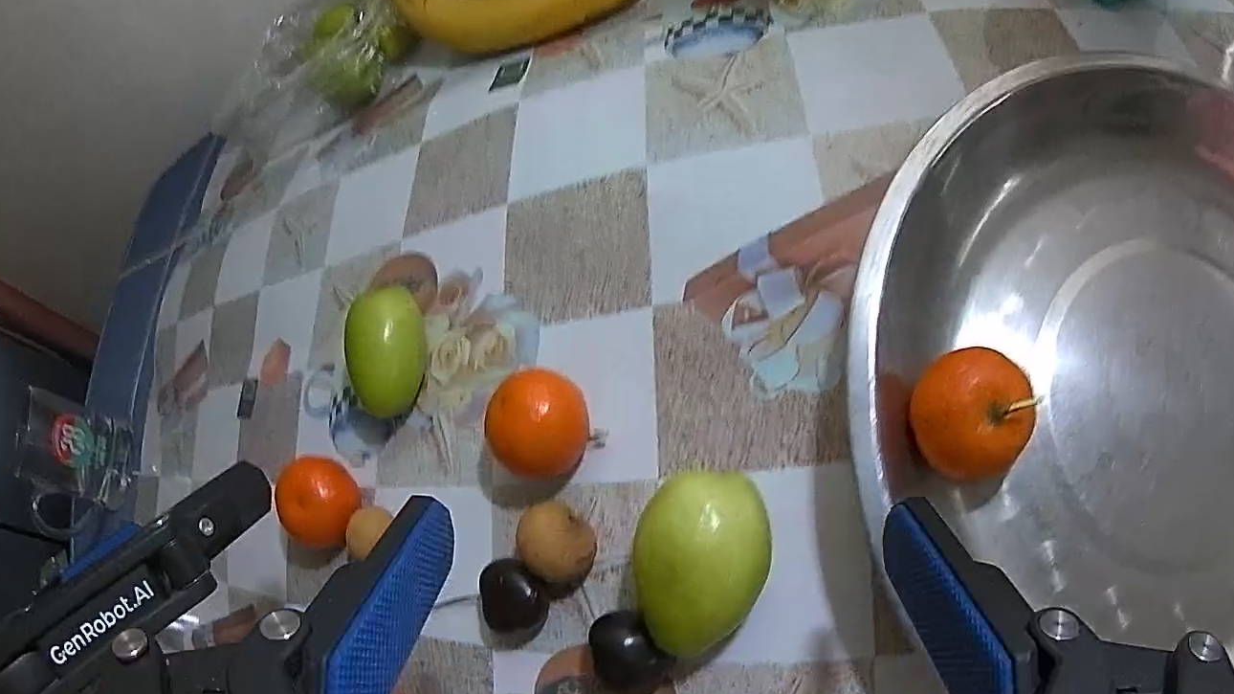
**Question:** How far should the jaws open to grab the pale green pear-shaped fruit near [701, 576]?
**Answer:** Around 3.8cm, I'd say.

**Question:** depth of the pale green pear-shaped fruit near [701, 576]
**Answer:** 14.3cm or so.

